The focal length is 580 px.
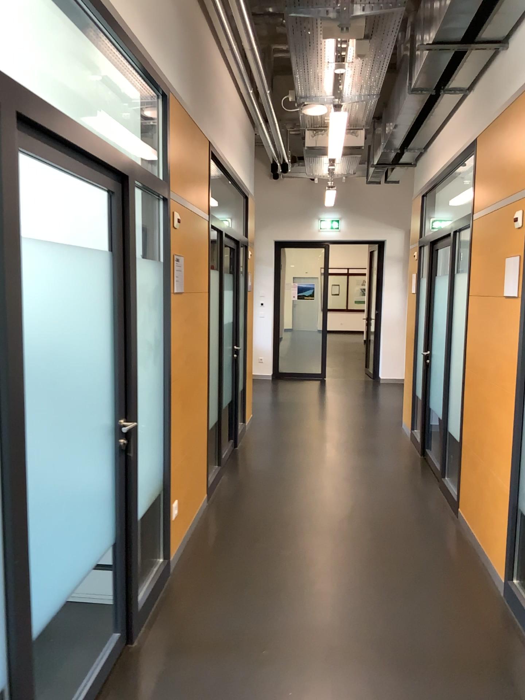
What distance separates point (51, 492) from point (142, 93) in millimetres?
1997

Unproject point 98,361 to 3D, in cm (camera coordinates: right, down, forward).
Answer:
(-65, 7, 231)

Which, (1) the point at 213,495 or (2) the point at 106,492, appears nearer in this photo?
(2) the point at 106,492

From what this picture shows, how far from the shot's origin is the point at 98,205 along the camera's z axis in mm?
3383

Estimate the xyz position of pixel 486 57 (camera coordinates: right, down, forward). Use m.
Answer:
(1.36, -1.72, 3.50)

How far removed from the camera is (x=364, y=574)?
3232 millimetres

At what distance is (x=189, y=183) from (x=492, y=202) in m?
1.85

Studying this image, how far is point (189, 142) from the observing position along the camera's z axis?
11.7 ft

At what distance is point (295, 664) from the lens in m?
2.46

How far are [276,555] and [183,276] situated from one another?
5.79 feet

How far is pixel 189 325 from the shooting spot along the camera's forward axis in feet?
12.0

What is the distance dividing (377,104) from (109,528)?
405cm

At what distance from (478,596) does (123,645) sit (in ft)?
5.97

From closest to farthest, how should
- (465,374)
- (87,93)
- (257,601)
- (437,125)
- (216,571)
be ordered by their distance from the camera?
(257,601) < (216,571) < (87,93) < (465,374) < (437,125)

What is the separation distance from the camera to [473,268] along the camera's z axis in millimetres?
3756

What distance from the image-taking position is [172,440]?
11.5ft

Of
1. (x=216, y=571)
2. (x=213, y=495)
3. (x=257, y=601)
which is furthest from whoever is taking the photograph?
(x=213, y=495)

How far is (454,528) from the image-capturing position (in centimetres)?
385

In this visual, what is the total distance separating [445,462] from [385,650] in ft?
7.90

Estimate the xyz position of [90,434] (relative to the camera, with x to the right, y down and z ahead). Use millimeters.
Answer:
(-657, 355, 2223)

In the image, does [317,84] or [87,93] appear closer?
[87,93]

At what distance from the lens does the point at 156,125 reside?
2920mm

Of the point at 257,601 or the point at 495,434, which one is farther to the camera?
the point at 495,434
